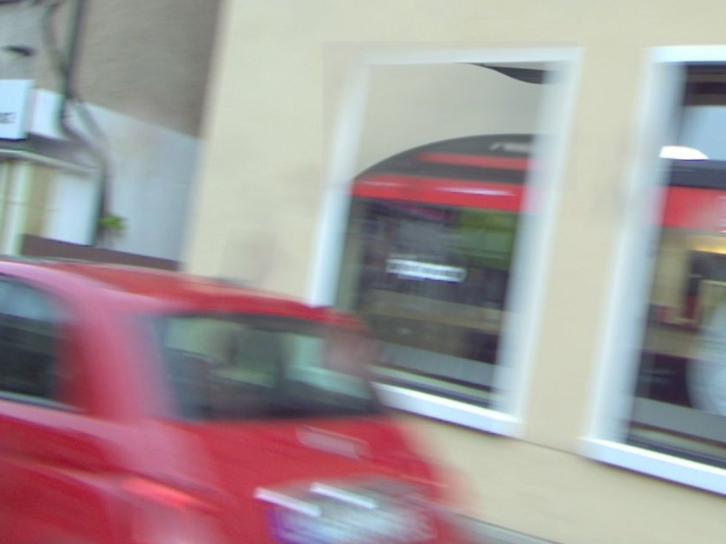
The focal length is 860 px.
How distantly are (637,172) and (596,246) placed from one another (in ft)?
1.76

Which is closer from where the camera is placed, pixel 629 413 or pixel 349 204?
pixel 629 413

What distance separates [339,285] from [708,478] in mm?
3627

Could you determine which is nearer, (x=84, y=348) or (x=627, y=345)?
(x=84, y=348)

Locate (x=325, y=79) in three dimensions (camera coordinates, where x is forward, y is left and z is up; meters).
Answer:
(7.47, 0.27, 1.53)

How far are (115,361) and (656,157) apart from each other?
3767 millimetres

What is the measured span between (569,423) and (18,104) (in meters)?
7.60

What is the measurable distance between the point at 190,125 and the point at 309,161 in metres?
4.83

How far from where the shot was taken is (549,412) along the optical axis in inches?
221

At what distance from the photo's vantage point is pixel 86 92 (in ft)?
35.9

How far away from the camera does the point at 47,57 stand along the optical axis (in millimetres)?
10584

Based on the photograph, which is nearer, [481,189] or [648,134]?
[648,134]

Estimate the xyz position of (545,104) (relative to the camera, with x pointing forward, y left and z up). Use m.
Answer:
(5.94, -1.27, 1.13)

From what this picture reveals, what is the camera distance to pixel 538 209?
231 inches

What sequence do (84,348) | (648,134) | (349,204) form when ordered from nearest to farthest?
(84,348), (648,134), (349,204)

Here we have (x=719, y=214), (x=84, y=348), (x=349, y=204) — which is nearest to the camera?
(x=84, y=348)

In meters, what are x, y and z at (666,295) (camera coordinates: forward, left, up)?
(15.09, -5.52, -0.39)

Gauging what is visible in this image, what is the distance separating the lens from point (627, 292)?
17.5ft

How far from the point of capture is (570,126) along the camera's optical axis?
5.74 m

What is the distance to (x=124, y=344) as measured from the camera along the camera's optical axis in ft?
9.19

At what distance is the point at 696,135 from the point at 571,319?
3.56 meters

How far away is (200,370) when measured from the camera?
116 inches

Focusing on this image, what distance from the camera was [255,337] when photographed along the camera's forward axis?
3.13 metres
